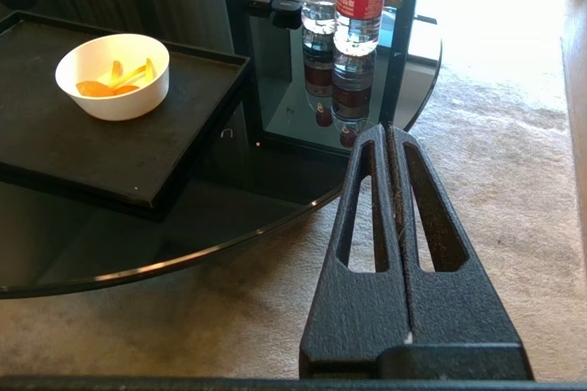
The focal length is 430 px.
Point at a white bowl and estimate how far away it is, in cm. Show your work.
Pixel: (85, 63)
Edge pixels: (55, 77), (168, 77)
Size in the image = 168 - 55 = 113 px
True size ≈ 12.1 cm
Depth = focal length × true size / size in the image = 430 × 12.1 / 113 = 46.0 cm
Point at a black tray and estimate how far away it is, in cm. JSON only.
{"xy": [12, 132], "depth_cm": 46.1}
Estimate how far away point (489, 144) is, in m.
1.141
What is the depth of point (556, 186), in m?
1.063
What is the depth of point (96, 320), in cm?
75.6
